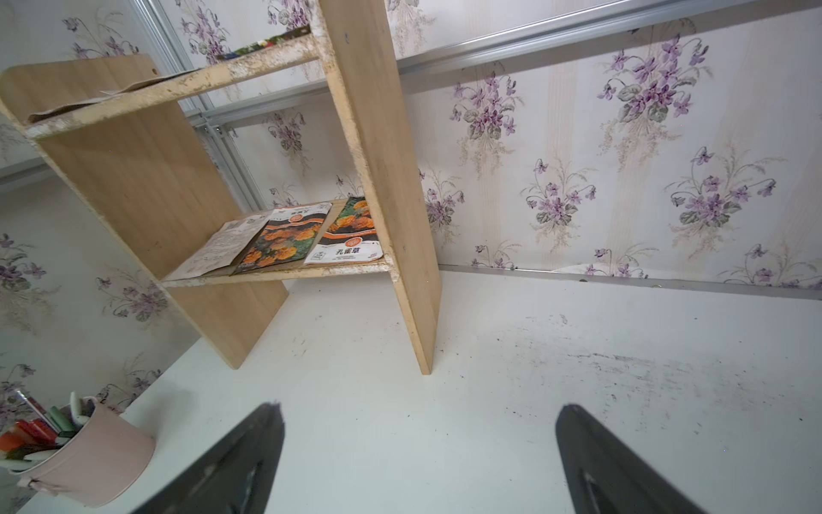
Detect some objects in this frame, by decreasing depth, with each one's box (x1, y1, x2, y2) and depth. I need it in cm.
white paper sheet: [164, 212, 272, 281]; 46.5 cm
pink bucket: [11, 398, 155, 507]; 40.5 cm
white pen: [69, 391, 89, 430]; 38.0 cm
wooden shelf: [24, 33, 319, 140]; 23.3 cm

